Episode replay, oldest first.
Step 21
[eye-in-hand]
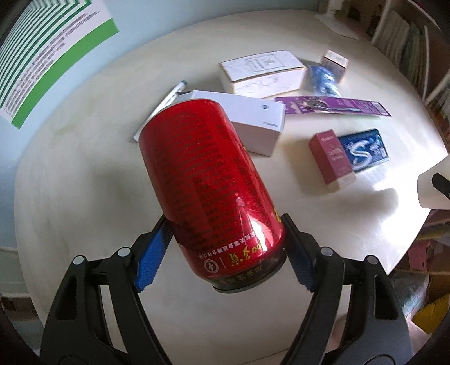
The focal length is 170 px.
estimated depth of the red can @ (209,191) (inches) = 3.2
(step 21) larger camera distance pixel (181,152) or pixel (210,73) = pixel (210,73)
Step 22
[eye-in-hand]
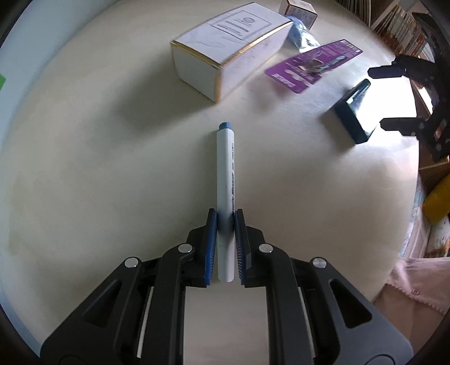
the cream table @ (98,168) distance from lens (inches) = 4.5
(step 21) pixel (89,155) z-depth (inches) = 9.2
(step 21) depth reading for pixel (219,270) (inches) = 3.0
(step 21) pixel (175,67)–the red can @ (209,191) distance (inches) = 11.8
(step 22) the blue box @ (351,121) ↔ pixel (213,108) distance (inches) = 5.1
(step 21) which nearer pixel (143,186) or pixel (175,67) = pixel (143,186)
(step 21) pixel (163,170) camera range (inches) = 3.4
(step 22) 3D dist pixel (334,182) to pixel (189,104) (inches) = 5.4
